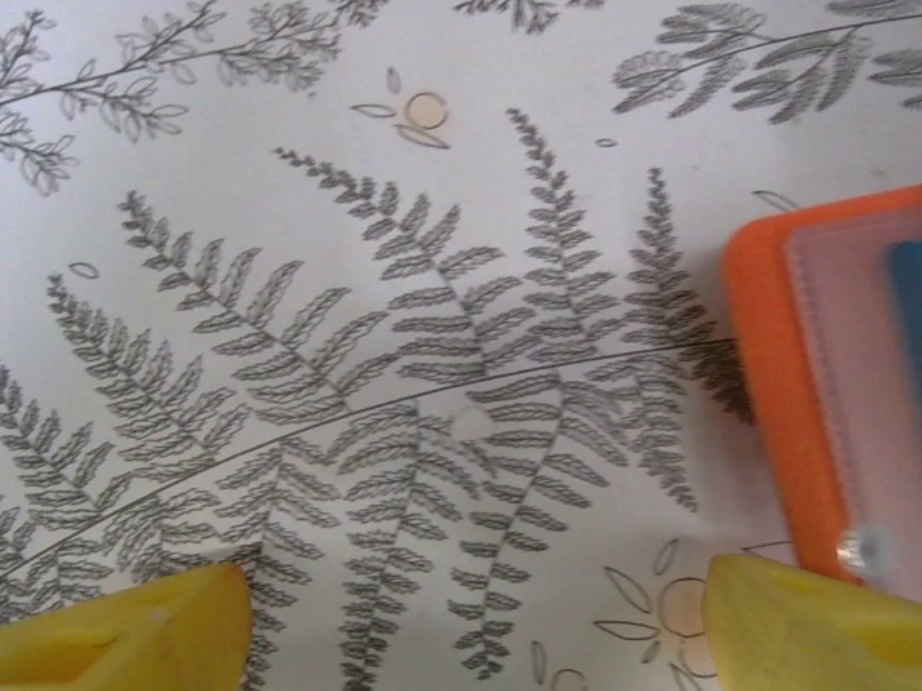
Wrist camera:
planar gripper move to the blue credit card seen at 919,265: right 7 cm; up 5 cm
axial distance tip to the blue credit card seen at 919,265: 2 cm
